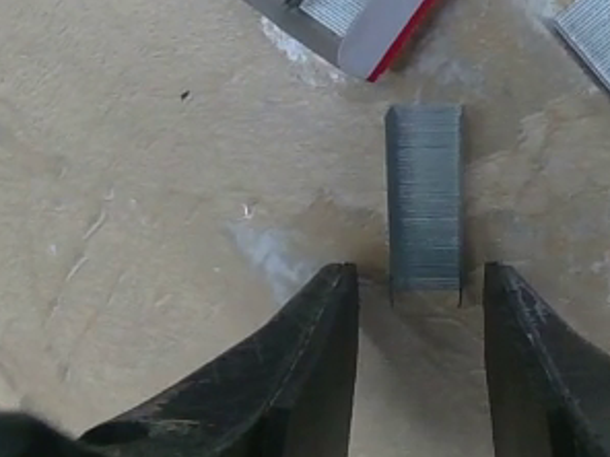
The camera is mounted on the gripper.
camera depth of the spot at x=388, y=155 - 14.2 cm.
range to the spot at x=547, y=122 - 13.5 cm.
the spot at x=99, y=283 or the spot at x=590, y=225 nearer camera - The spot at x=590, y=225.
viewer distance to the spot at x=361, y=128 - 14.3 cm.
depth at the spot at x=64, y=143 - 15.7 cm.
